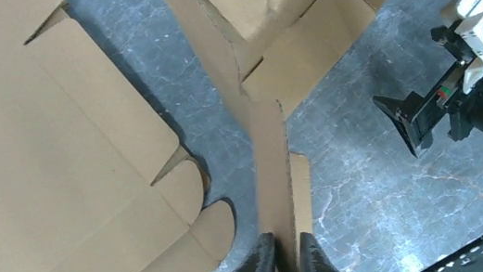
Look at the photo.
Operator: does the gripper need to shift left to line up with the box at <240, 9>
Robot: Yes
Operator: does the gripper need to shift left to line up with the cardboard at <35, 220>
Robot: Yes
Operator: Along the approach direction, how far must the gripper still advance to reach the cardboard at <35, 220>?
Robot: Estimated 6.1 inches.
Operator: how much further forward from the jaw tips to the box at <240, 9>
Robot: 2.2 inches forward.
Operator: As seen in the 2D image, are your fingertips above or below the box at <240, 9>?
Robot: In the 2D image, the fingertips are below the box at <240, 9>.
